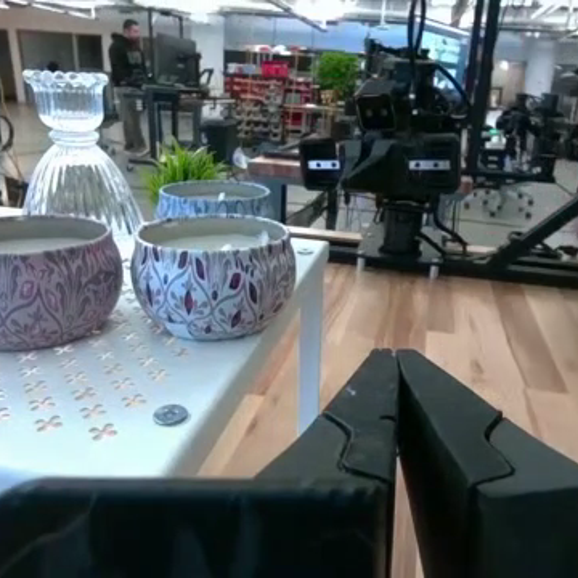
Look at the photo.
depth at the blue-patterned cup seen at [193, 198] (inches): 11
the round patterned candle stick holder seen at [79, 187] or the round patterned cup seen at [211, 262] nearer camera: round patterned cup
